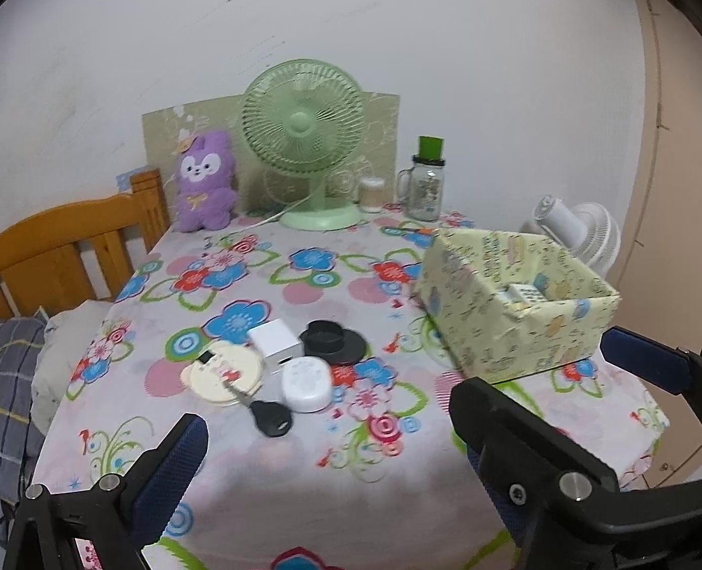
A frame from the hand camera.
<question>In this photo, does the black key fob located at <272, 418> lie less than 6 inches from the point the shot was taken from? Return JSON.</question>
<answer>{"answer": false}</answer>
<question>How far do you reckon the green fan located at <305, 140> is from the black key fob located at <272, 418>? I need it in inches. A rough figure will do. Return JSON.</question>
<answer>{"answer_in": 16}</answer>
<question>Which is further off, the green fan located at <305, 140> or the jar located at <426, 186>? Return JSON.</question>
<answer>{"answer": "jar"}</answer>
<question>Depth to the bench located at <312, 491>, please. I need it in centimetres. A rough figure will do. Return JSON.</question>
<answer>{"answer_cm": 18}</answer>
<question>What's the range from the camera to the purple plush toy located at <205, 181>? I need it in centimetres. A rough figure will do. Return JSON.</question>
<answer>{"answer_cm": 56}</answer>
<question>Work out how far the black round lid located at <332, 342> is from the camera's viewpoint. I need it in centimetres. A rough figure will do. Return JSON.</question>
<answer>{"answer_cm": 30}</answer>
